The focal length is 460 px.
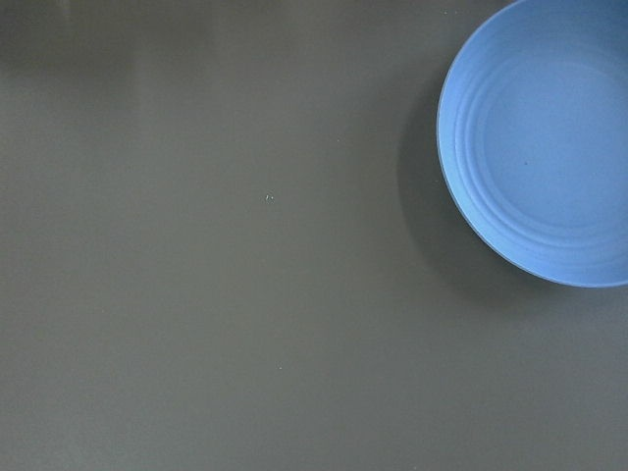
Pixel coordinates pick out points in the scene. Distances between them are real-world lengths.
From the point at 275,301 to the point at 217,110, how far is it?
0.16m

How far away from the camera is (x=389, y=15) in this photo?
366 mm

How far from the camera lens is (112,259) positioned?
0.35 metres

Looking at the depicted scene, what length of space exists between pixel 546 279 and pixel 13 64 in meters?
0.44

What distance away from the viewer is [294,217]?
1.161 feet

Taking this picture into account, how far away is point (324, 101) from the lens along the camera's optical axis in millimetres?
360

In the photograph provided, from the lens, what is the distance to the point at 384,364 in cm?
34.7

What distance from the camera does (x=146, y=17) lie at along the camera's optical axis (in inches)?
14.26

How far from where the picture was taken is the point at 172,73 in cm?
36.0

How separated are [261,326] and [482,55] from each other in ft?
0.88

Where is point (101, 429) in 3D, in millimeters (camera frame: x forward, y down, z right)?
(341, 143, -159)

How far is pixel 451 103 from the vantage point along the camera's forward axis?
34.8cm

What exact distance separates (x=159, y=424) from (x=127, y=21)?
315 millimetres

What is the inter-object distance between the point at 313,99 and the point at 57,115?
0.659 feet

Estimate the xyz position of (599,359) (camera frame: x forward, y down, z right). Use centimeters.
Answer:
(35.0, 9.4, 21.9)

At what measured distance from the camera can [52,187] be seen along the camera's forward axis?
0.35m

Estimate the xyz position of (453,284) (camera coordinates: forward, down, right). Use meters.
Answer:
(0.352, 0.035, 0.108)

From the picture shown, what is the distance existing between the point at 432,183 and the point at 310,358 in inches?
6.51
